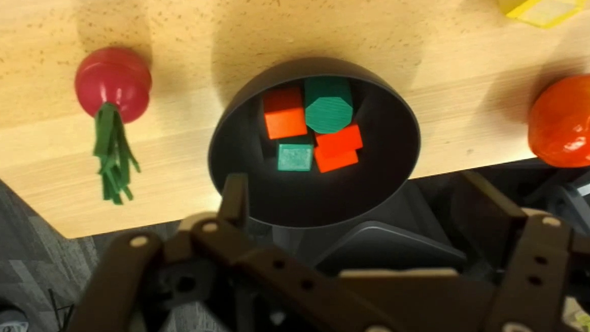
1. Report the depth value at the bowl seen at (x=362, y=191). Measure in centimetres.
35.6 cm
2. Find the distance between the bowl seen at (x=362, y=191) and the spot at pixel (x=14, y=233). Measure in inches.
82.1 in
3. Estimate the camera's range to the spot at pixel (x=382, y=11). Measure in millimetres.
286 mm
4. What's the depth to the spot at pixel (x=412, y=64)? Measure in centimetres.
32.1 cm
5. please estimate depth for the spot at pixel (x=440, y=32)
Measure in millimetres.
302 mm
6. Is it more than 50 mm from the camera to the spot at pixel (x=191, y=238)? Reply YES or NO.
YES
